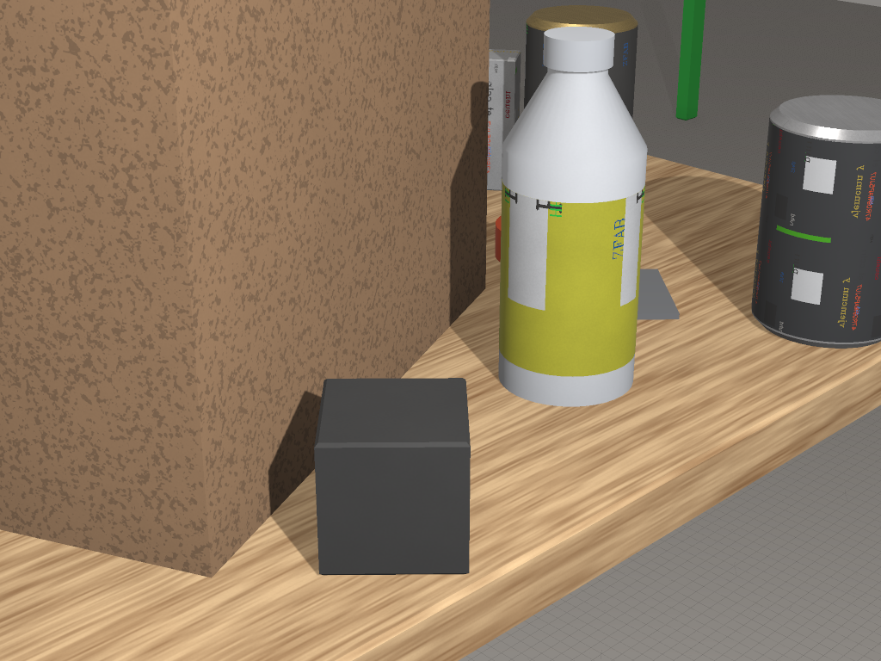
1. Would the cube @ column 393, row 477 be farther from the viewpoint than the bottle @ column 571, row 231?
nope
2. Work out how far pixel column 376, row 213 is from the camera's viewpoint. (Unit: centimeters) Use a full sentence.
Pixel column 376, row 213 has a depth from the camera of 61.1 centimeters.
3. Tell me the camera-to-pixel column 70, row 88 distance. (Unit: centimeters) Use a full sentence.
In camera coordinates, pixel column 70, row 88 has a depth of 45.7 centimeters.
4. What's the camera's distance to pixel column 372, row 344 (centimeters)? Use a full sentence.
Seen from the camera, pixel column 372, row 344 lies at a depth of 62.9 centimeters.
